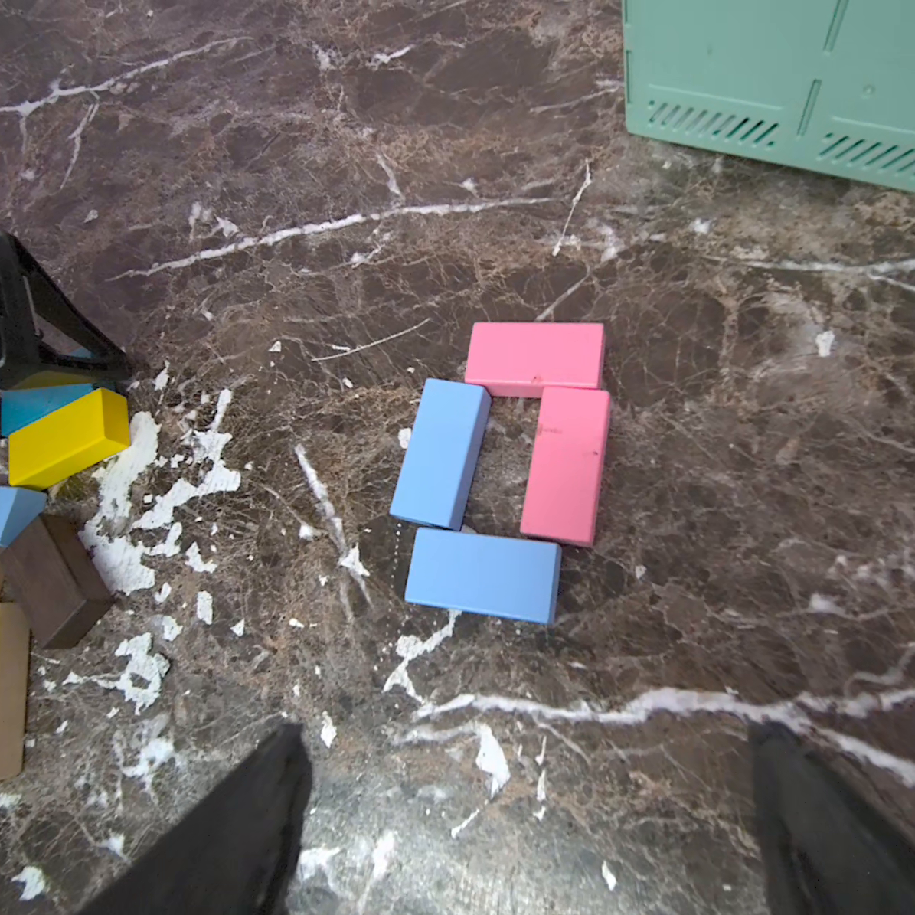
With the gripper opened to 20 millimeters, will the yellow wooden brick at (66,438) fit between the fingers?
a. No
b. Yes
a
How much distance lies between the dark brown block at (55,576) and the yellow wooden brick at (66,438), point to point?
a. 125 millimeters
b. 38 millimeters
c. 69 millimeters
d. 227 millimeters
c
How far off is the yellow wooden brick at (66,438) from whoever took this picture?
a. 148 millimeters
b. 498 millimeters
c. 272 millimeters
c
